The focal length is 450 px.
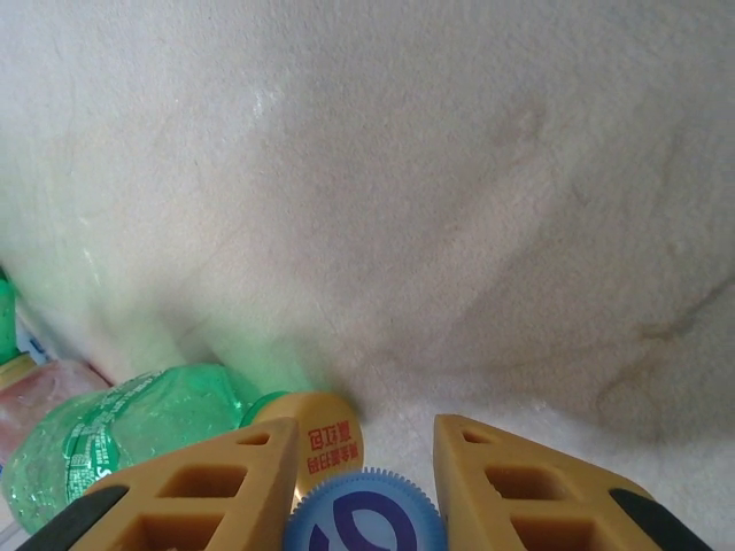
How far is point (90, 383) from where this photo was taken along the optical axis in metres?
0.26

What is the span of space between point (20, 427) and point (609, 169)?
0.29 meters

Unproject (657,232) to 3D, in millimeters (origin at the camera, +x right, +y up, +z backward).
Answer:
(41, 6, -62)

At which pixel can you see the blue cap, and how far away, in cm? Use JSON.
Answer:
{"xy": [365, 519], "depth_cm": 7.9}

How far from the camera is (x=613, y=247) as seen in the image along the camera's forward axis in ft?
0.22

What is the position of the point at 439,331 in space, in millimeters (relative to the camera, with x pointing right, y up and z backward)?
(16, -12, -96)

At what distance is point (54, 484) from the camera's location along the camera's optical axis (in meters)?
0.15

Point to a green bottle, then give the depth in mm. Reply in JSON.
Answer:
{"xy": [109, 442], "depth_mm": 135}

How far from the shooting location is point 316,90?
0.08 metres

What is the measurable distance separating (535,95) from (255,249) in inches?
3.08

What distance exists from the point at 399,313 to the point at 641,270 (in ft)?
0.16

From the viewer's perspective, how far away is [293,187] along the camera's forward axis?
0.324 feet

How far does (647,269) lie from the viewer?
6.6 cm

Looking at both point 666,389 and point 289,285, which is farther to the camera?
point 289,285

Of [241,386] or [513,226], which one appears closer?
[513,226]

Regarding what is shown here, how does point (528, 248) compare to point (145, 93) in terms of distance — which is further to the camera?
point (145, 93)

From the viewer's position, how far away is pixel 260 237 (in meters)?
0.11

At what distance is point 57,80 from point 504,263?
137mm

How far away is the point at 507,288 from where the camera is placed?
8.1cm
